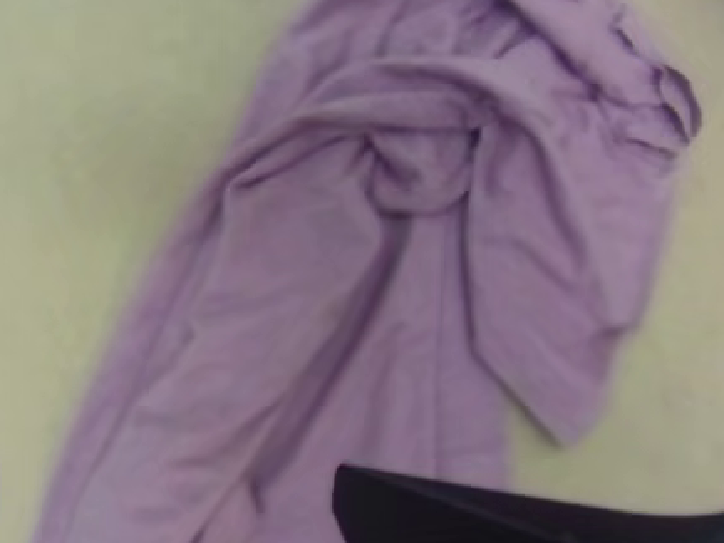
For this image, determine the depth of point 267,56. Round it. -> about 0.29 metres
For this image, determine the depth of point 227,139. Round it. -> about 0.27 metres
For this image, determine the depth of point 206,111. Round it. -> about 0.27 metres
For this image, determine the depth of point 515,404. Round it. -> about 0.27 metres
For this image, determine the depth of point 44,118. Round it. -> about 0.26 metres
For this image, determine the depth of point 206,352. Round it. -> about 0.24 metres
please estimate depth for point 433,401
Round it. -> about 0.26 metres
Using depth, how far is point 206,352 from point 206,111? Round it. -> about 0.12 metres
